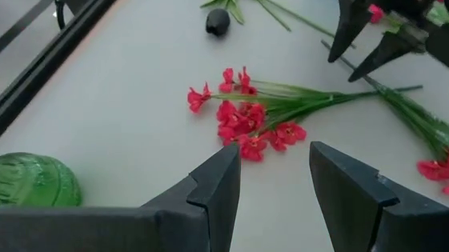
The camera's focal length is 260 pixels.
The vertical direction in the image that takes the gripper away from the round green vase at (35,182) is up.
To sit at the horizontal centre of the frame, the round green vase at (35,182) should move right.
